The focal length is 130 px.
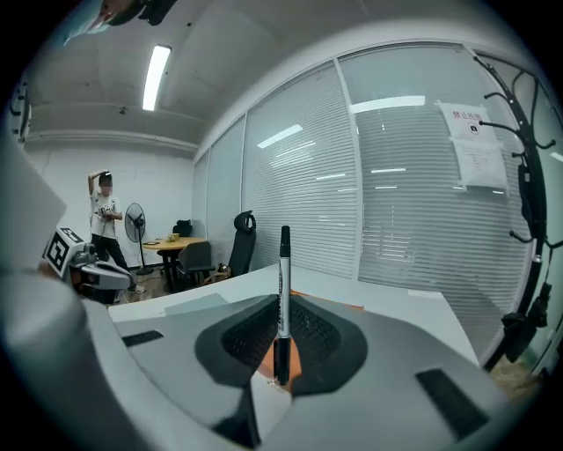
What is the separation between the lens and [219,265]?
1087 mm

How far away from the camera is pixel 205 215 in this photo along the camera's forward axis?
2.134 m

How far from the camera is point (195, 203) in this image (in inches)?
100.47

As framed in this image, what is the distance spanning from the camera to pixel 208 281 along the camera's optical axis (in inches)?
41.78

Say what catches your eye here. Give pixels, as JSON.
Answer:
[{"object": "black-and-white marker", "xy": [283, 265]}]

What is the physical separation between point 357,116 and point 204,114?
3494 mm

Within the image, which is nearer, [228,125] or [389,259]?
[389,259]

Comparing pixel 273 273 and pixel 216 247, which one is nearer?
pixel 273 273

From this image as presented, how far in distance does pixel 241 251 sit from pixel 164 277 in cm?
222.9

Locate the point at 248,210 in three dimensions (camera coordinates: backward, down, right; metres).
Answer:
(-1.288, -0.183, -0.340)

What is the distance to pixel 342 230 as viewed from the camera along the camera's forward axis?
0.723 meters

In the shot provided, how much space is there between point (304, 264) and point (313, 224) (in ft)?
0.940

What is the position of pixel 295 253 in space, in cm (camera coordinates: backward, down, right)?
(-94.5, 17.9, 9.0)

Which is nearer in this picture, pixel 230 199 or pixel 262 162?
pixel 262 162

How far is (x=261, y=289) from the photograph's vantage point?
23.31 inches

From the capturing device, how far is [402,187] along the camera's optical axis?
51.1cm

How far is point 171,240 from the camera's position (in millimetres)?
1736

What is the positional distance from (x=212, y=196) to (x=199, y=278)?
1381 mm
